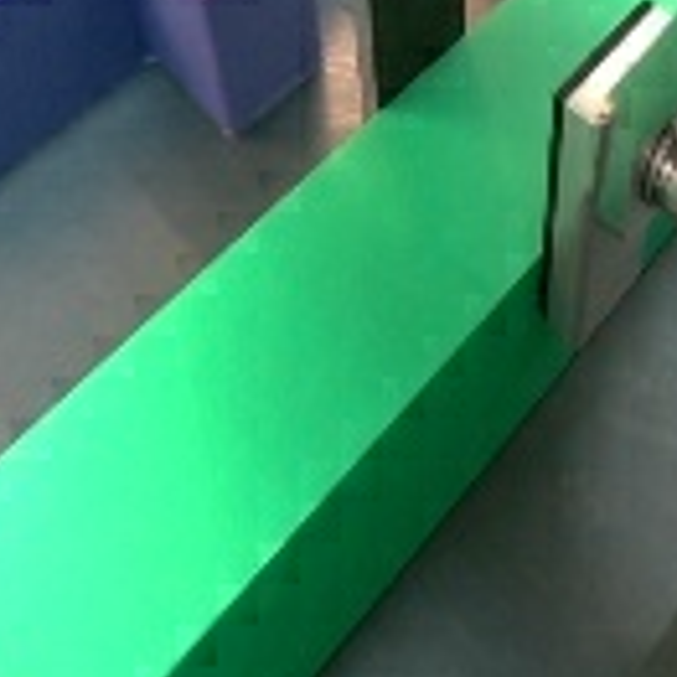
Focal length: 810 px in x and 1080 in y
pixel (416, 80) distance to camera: 159 mm.
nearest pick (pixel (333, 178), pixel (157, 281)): Pixel (333, 178).
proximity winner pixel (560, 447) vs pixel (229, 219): Pixel (560, 447).
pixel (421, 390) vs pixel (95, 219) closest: Pixel (421, 390).
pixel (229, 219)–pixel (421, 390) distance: 75 mm.
